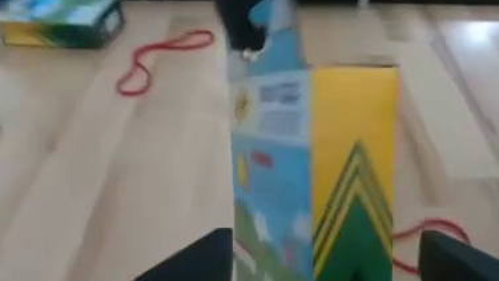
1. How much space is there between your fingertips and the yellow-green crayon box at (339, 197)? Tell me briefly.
Measured from the fingertips, the yellow-green crayon box at (339, 197) is 1.3 cm away.
